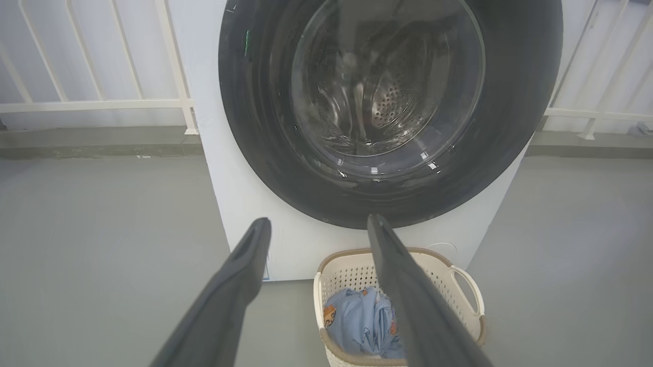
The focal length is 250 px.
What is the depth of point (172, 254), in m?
0.715
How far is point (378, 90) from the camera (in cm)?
73.3
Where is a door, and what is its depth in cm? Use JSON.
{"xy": [244, 127], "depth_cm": 37.9}
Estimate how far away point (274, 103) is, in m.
0.378
